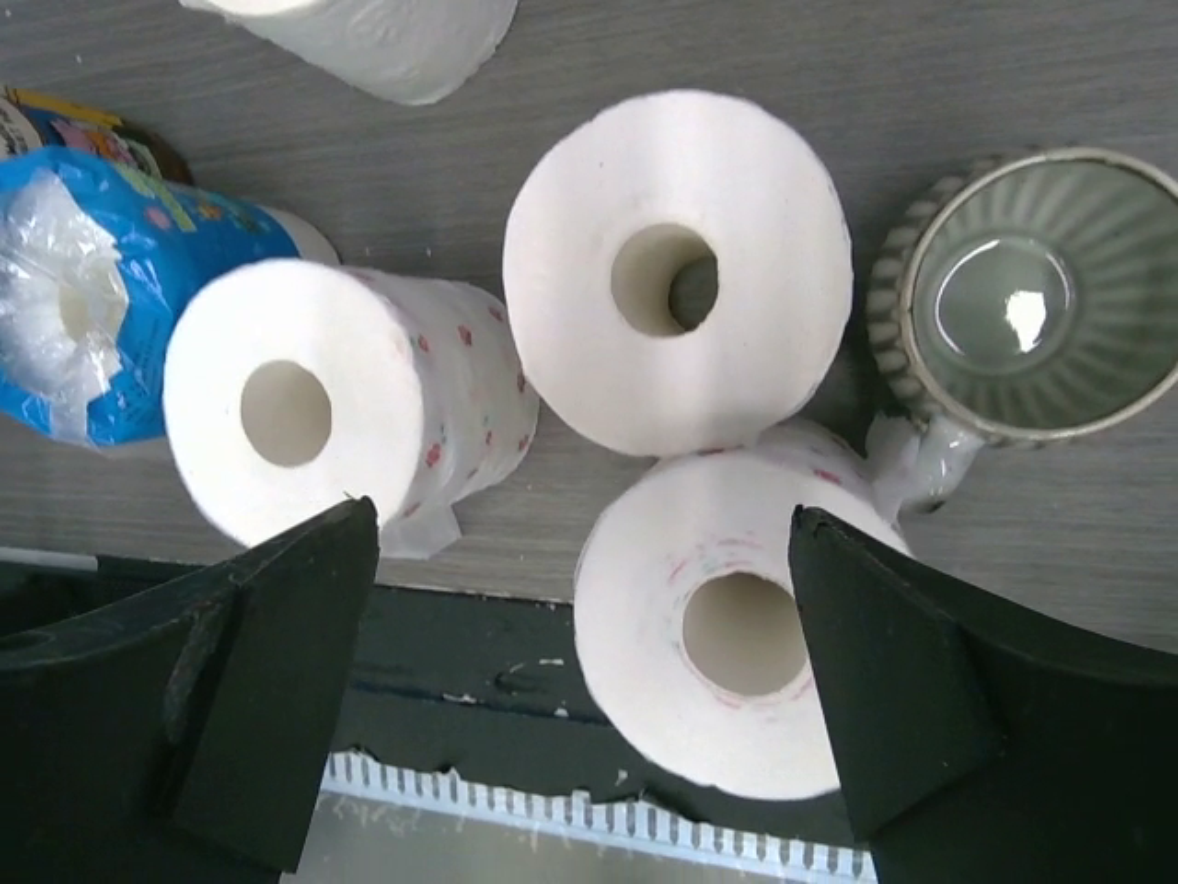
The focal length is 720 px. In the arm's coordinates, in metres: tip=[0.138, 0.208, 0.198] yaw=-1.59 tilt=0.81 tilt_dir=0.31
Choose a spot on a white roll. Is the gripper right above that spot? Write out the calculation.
White roll: pixel (672, 179)
Going straight down, the gripper lands at: (658, 475)
Offset right in the picture ≈ 0.000 m
Offset up in the picture ≈ 0.088 m
Picture right, in the arm's axes = (cos(yaw), sin(yaw)) = (cos(-1.59), sin(-1.59)) = (-0.019, -1.000)
Picture up, in the arm's axes = (-sin(yaw), cos(yaw)) = (1.000, -0.019)
Move = offset right × picture right + offset up × picture up = 0.000 × (-0.019, -1.000) + 0.088 × (1.000, -0.019) = (0.088, -0.002) m
Goal = tip + move = (0.138, 0.208) + (0.088, -0.002) = (0.226, 0.206) m
Distance to move = √(0.088² + (-0.002)²) = 0.088 m
Lined up (within 0.02 m)? 0.088 ≥ 0.02, so no
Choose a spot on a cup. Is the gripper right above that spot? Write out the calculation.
Cup: pixel (1024, 293)
Going straight down, the gripper lands at: (658, 475)
Offset right in the picture ≈ 0.118 m
Offset up in the picture ≈ 0.061 m
Picture right, in the arm's axes = (cos(yaw), sin(yaw)) = (cos(-1.59), sin(-1.59)) = (-0.019, -1.000)
Picture up, in the arm's axes = (-sin(yaw), cos(yaw)) = (1.000, -0.019)
Move = offset right × picture right + offset up × picture up = 0.118 × (-0.019, -1.000) + 0.061 × (1.000, -0.019) = (0.059, -0.119) m
Goal = tip + move = (0.138, 0.208) + (0.059, -0.119) = (0.197, 0.089) m
Distance to move = √(0.059² + (-0.119)²) = 0.133 m
Lined up (within 0.02 m)? 0.133 ≥ 0.02, so no
